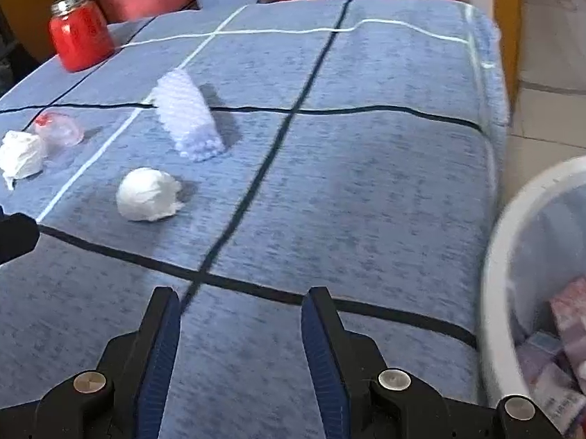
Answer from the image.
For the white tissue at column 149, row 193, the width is 0.039 metres.
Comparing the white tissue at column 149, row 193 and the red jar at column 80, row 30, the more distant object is the red jar.
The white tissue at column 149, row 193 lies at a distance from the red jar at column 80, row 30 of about 0.385 metres.
